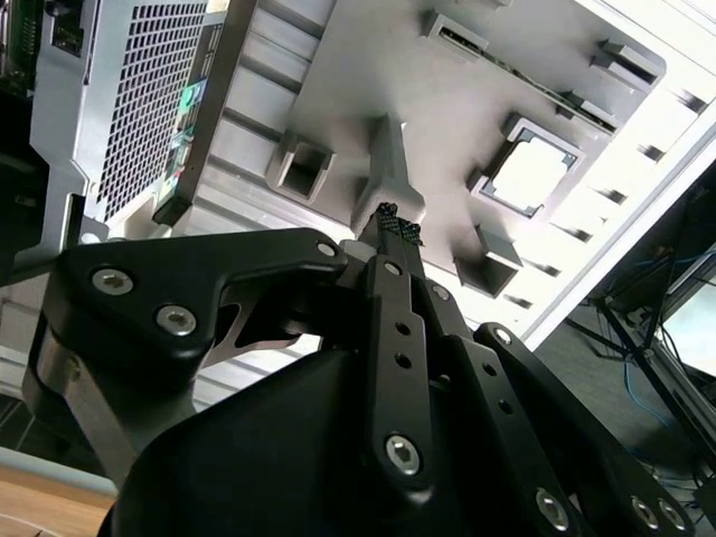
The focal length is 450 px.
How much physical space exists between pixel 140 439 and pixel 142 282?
0.086 ft

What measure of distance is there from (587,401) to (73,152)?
1845 mm

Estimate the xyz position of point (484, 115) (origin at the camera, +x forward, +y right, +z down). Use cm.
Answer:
(31.7, 9.2, -10.8)

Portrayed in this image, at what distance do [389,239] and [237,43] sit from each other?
215mm

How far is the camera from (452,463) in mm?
76

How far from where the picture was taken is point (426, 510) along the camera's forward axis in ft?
0.21

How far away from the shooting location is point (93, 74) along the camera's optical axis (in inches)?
6.27

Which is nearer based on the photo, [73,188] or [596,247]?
[73,188]

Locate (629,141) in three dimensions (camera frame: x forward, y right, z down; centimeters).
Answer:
(32.8, 20.4, -9.3)

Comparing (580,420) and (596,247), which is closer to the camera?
(580,420)

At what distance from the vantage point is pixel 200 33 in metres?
0.25

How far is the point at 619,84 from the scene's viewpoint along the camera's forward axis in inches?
11.88

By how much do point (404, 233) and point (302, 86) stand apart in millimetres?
203

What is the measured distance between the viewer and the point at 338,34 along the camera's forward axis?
0.964 ft

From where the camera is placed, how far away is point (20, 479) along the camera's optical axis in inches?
30.21

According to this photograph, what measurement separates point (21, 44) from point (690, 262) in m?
1.31

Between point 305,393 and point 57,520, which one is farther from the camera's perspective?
point 57,520

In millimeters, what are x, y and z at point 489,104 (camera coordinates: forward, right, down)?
(313, 94, -114)

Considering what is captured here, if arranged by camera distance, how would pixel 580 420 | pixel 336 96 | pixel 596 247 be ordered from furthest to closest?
pixel 596 247
pixel 336 96
pixel 580 420

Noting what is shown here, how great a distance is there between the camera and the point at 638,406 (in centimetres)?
164.0

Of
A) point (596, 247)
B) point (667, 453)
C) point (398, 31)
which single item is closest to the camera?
point (398, 31)

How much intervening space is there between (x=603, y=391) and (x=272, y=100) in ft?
5.60

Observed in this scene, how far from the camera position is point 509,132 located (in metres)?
0.31
